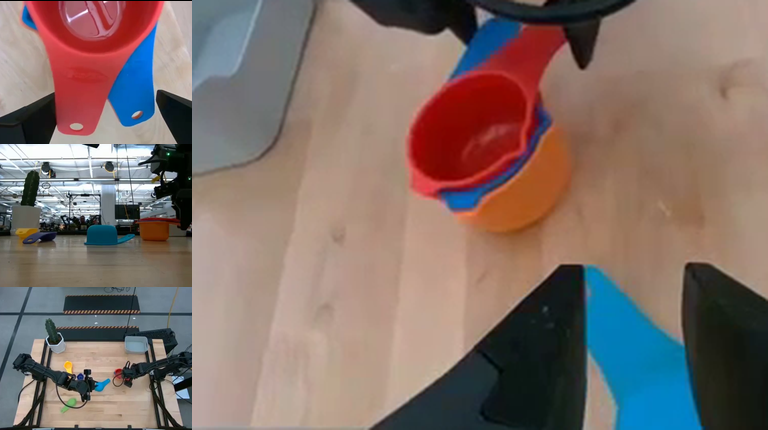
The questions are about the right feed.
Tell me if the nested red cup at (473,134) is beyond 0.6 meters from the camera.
no
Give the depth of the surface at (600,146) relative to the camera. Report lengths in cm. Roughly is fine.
roughly 38 centimeters
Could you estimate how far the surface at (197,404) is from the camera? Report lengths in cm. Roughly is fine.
roughly 45 centimeters
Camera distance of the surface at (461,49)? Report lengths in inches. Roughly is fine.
roughly 19 inches
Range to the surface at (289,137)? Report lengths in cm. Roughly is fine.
roughly 52 centimeters
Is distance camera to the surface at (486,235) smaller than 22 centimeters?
no
